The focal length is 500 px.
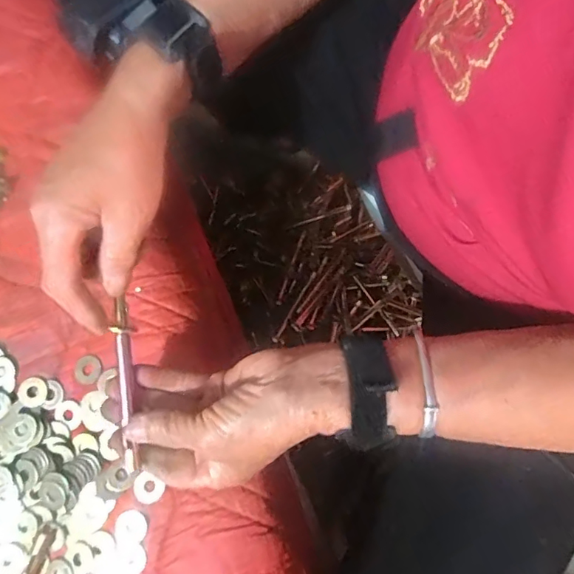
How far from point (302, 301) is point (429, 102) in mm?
392

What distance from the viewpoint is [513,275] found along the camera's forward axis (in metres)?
0.31

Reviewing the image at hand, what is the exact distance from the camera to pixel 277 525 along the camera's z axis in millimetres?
390

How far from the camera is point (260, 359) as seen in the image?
0.33 metres

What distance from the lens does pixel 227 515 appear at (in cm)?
38.5

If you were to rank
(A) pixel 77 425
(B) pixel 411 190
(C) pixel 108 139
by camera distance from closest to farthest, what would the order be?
(C) pixel 108 139 < (B) pixel 411 190 < (A) pixel 77 425

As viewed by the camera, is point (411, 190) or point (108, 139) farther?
point (411, 190)

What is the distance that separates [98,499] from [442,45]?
0.39 metres

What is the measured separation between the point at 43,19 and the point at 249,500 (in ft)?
1.43

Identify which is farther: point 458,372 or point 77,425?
point 77,425

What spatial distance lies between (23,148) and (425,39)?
341 mm

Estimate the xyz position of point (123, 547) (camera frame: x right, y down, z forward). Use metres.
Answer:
(-0.117, 0.187, 0.393)

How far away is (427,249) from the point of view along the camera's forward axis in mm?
382

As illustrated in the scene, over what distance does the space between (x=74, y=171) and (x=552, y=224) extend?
258 millimetres

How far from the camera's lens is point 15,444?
1.322 ft

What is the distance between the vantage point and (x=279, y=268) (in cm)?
70.6

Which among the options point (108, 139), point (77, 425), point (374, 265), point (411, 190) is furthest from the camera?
point (374, 265)

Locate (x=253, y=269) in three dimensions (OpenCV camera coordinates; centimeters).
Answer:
(-4.5, -2.6, 70.8)

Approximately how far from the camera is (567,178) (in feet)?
0.74

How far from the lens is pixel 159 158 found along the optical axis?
0.950 feet

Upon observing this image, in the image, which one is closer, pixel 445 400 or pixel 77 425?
pixel 445 400

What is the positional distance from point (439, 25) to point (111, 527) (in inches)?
16.01

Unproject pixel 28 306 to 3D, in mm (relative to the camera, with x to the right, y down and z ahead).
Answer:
(-202, 13, 414)
